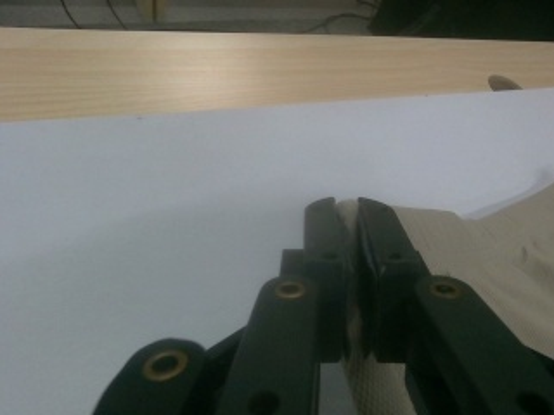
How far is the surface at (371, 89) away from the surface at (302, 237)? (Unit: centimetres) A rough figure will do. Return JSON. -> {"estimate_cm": 18}
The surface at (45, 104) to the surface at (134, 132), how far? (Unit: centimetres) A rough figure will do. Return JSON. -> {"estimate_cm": 6}
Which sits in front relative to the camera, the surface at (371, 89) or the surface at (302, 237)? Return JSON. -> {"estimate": "surface at (302, 237)"}
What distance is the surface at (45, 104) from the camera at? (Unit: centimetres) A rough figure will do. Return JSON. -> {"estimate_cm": 21}
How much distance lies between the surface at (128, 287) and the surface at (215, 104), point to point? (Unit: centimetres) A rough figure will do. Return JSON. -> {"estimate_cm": 14}
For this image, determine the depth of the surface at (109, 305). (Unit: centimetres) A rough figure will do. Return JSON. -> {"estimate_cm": 14}
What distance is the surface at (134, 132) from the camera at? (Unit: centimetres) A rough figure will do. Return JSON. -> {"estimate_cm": 19}
